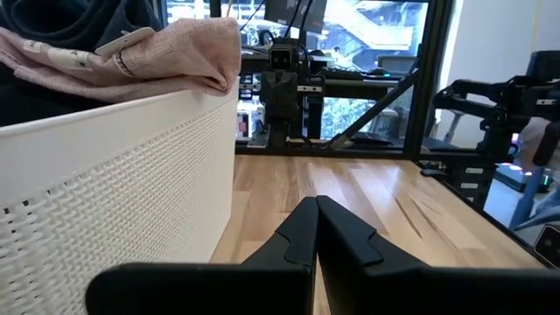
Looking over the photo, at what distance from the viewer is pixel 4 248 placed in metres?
0.09

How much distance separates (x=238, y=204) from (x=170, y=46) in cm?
37.4

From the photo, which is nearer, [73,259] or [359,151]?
[73,259]

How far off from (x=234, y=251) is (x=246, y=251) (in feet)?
0.05

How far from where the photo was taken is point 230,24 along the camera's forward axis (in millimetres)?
182

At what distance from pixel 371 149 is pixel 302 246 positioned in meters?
0.79

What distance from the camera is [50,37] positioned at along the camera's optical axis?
17.6 centimetres

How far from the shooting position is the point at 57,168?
0.11 m

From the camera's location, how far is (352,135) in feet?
2.51

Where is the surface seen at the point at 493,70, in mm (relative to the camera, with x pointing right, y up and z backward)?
(1945, 834, -2590)

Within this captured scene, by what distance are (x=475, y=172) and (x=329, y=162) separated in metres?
0.41

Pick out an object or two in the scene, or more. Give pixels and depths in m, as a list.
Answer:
- pink cloth (150,56): 0.173 m

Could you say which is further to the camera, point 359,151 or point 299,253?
point 359,151

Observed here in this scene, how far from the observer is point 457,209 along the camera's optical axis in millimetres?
515

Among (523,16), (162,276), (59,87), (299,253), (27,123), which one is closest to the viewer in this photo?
(162,276)

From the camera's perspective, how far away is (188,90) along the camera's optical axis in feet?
0.69

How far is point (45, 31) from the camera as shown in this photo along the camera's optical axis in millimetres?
181

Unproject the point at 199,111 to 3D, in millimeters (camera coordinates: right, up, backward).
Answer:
(-71, 41, -239)
